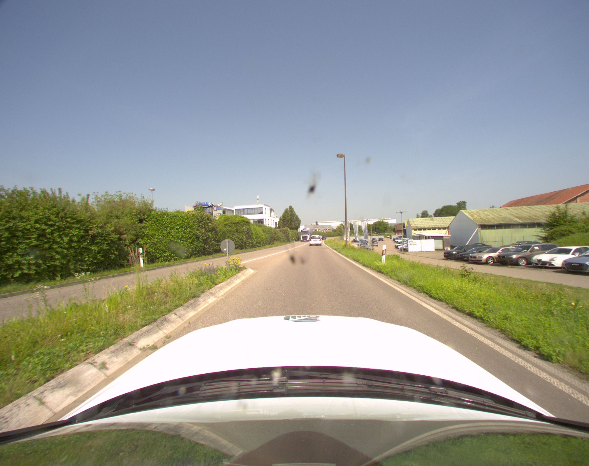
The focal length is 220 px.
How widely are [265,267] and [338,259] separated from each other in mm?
5175

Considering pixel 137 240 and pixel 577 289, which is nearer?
pixel 577 289

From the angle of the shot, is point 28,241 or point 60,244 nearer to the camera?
point 28,241

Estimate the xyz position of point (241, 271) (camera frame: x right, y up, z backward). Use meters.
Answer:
(-2.20, -1.52, -8.54)

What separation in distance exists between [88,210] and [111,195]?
13.0 feet

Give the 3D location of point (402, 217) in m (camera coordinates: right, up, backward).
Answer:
(19.09, 2.50, -40.62)

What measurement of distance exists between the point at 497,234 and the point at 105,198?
4958 cm

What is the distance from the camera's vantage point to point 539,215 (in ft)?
120

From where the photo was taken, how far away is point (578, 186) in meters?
64.3

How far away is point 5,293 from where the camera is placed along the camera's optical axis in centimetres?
702

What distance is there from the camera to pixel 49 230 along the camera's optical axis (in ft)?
26.5

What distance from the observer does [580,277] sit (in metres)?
12.5

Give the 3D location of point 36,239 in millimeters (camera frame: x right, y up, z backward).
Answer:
(-9525, -284, -8009)

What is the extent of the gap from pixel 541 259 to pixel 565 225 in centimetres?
1152

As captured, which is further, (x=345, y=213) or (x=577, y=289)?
(x=345, y=213)

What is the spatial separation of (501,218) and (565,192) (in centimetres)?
5574

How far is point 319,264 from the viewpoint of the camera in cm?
1092

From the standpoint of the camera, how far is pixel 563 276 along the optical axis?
1305 centimetres

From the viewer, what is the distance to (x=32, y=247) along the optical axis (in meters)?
7.96

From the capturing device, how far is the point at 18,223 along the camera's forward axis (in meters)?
7.78

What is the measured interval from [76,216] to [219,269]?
7.31m

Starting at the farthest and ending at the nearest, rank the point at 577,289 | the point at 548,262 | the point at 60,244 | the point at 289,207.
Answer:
the point at 289,207 > the point at 548,262 > the point at 577,289 > the point at 60,244

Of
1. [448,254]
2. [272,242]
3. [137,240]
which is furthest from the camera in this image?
[272,242]
